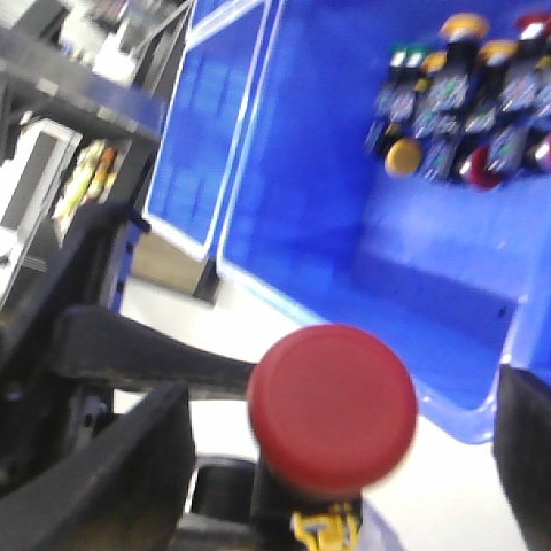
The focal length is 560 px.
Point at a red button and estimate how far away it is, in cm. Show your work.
Location: (331, 395)
Endpoints: (286, 338), (378, 478)
Span in the image = √((378 − 286)² + (478 − 338)²) = 168 px
Real span ≈ 3.6 cm
Distance from the camera = focal length × real span ÷ span in the image = 560 × 3.6 ÷ 168 = 12.0 cm
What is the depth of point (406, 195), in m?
0.610
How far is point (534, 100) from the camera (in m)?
0.452
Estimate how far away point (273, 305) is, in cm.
46.4
